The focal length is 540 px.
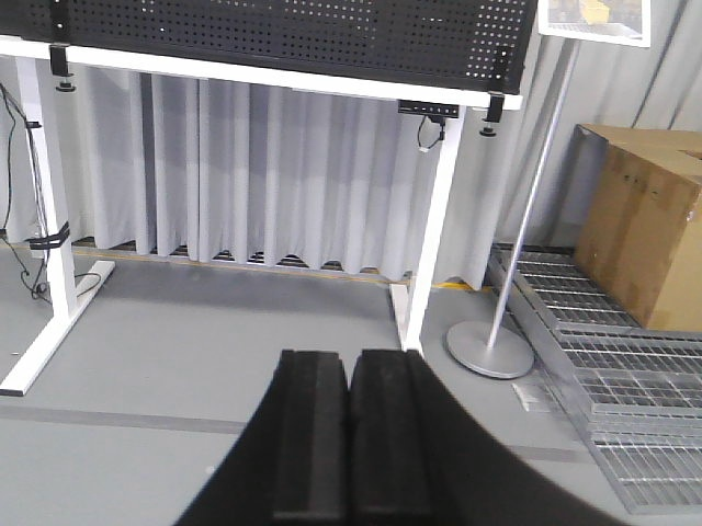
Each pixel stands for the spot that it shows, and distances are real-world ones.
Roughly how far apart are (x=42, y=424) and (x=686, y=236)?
169.4 centimetres

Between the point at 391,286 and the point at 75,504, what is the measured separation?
1249 mm

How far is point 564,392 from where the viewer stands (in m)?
1.559

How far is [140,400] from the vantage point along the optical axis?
1.402 meters

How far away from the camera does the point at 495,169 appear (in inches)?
76.25

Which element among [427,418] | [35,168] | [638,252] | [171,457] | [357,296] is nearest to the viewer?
[427,418]

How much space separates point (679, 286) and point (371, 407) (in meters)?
1.700

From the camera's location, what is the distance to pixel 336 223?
205.6 cm

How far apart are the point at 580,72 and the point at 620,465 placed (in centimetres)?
130.0

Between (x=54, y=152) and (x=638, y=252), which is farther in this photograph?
(x=638, y=252)

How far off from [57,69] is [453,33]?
78.4 centimetres

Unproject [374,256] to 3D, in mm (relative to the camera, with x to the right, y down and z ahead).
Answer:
(100, 39, 2115)

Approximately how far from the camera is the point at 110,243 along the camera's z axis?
2037 mm

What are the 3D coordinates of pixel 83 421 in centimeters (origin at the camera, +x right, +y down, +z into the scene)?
(-63.9, 42.2, 132.0)

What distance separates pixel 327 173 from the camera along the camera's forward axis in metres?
1.932

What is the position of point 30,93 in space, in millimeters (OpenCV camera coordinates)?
(-777, -376, 1331)

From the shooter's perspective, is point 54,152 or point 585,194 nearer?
point 54,152

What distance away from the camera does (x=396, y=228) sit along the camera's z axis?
202.2 centimetres

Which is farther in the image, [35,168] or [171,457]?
[35,168]

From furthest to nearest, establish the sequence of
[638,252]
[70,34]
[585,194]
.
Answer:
[585,194] > [638,252] > [70,34]

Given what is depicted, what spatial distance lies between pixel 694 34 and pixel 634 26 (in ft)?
2.566

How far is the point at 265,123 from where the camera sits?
1855 millimetres

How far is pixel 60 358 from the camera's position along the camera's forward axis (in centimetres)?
151.7
